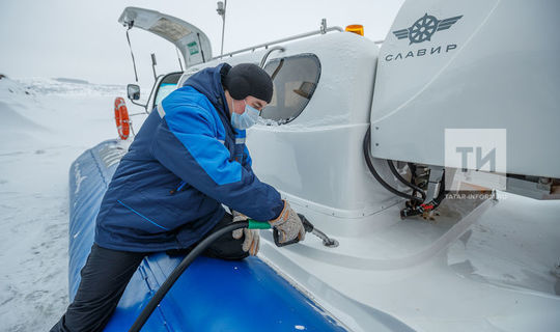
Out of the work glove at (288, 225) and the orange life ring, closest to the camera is the work glove.
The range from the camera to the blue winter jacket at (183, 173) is 1.1 m.
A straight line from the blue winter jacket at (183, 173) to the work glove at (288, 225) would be 0.5 m long.
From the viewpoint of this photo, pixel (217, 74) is 1.2 m away.
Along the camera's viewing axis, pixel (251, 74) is 1.2 m out.
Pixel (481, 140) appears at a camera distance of 1.1 m.
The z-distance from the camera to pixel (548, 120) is 1.0 m.
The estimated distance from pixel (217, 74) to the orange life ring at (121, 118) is 4.3 m.
